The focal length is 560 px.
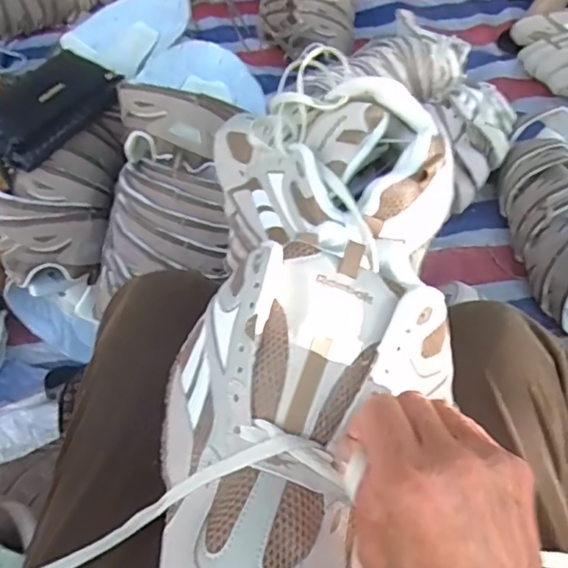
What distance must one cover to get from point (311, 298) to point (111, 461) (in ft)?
0.60

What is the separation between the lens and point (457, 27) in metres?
1.29

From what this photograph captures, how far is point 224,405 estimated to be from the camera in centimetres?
30.7

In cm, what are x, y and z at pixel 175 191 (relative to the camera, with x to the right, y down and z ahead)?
(-14.5, -12.4, 74.1)

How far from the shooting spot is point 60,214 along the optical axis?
2.451ft

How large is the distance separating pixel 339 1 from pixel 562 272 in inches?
28.52

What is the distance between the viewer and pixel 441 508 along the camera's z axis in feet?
0.71

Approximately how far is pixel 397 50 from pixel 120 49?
0.50 meters

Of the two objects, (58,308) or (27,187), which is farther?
(58,308)

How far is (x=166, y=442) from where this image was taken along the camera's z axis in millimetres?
332

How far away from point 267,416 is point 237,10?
135.7cm

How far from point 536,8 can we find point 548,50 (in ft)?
0.69

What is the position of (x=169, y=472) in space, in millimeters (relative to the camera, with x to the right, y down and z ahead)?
(-65, 107, 321)

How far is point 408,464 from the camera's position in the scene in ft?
0.74

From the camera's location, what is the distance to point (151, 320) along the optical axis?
413 mm

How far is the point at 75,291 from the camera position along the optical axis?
32.62 inches

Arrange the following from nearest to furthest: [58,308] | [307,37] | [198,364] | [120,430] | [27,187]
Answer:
[198,364], [120,430], [27,187], [58,308], [307,37]

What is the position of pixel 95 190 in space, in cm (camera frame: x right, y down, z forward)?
(-26.7, -13.2, 78.4)

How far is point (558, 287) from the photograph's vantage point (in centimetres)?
87.5

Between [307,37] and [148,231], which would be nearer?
[148,231]

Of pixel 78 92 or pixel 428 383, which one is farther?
pixel 78 92

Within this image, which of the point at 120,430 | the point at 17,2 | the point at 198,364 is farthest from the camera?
the point at 17,2

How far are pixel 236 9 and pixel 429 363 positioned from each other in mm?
1335
